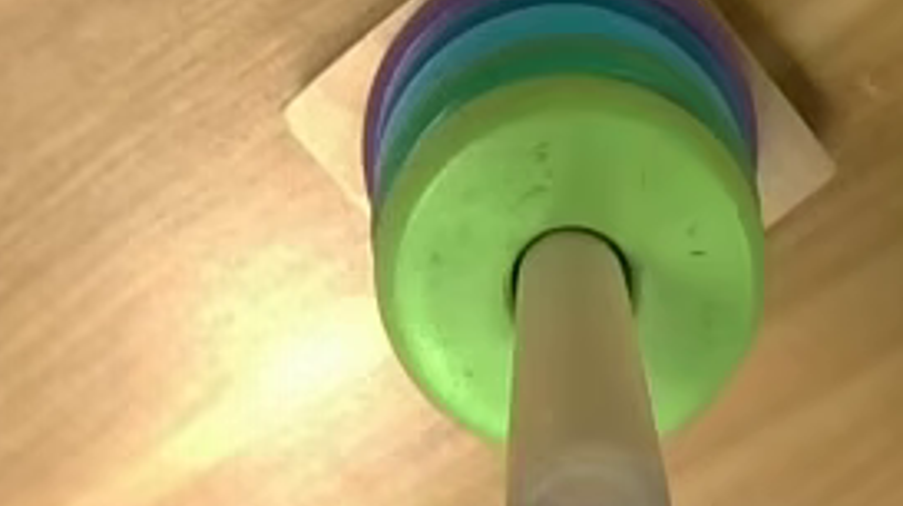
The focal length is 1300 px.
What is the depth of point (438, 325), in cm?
16.5
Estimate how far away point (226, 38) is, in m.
0.28
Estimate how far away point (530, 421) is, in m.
0.12
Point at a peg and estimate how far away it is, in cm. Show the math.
Pixel: (587, 428)
Edges: (511, 411), (649, 411)
Size in pixels = 649 - 511 = 138 px
Physical size ≈ 1.3 cm
Depth = focal length * physical size / size in pixels = 1300 * 1.3 / 138 = 12.2 cm
